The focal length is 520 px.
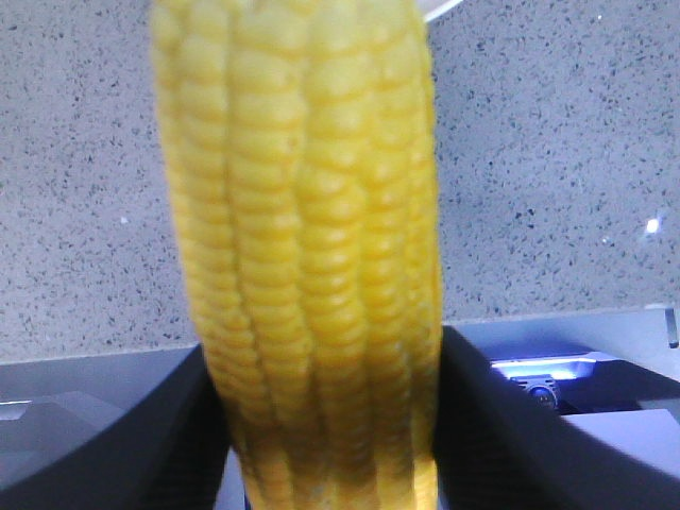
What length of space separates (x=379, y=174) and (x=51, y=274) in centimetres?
23.5

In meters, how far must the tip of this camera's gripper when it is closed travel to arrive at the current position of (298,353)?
0.036

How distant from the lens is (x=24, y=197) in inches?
10.46

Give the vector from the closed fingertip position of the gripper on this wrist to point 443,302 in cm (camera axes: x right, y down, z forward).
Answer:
(5.3, 0.1, 12.3)

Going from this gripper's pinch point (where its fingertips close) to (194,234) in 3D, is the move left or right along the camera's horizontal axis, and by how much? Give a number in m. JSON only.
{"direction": "left", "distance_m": 0.021}

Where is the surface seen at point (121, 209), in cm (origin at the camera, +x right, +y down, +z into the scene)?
(-10.1, -1.2, 26.1)

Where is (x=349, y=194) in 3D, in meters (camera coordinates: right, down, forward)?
(0.003, -0.006, 0.077)

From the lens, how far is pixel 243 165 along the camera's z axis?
0.243 ft

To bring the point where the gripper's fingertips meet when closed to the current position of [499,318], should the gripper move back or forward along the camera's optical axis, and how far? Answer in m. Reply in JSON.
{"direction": "forward", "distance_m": 0.120}

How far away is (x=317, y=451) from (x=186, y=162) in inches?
2.19

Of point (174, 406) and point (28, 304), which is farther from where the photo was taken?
point (28, 304)

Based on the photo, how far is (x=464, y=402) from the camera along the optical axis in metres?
0.089

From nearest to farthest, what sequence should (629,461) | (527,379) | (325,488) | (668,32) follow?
(629,461) < (325,488) < (668,32) < (527,379)

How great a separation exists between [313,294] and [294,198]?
0.053 ft

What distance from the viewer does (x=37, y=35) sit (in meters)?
0.272

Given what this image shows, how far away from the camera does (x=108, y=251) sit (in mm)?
260

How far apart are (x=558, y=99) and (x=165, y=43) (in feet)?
0.718

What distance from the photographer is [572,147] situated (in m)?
0.243

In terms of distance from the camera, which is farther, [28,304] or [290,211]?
[28,304]

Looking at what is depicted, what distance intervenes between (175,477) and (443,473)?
0.119 ft

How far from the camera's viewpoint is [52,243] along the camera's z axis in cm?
26.3

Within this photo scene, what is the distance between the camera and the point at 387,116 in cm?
7.5

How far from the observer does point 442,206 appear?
0.809 ft

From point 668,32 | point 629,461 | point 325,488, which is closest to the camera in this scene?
point 629,461

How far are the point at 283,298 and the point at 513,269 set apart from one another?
0.185 metres

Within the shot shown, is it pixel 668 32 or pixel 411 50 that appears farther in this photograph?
pixel 668 32

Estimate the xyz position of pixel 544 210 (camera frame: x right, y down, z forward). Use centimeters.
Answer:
(10.0, -1.1, 24.2)
